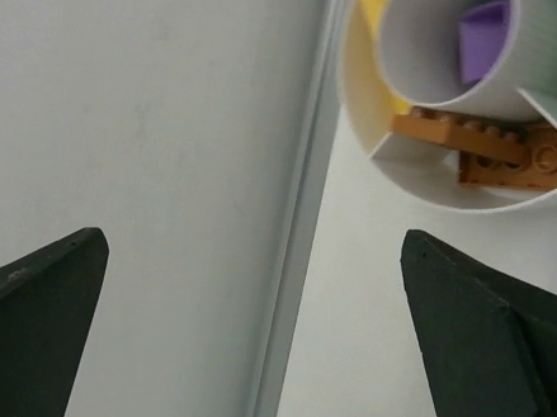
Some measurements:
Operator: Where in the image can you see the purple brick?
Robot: (482, 41)
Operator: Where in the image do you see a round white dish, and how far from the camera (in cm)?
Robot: (495, 208), 21 cm
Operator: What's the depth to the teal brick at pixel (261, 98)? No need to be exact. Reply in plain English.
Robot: The camera can't see the teal brick from here.
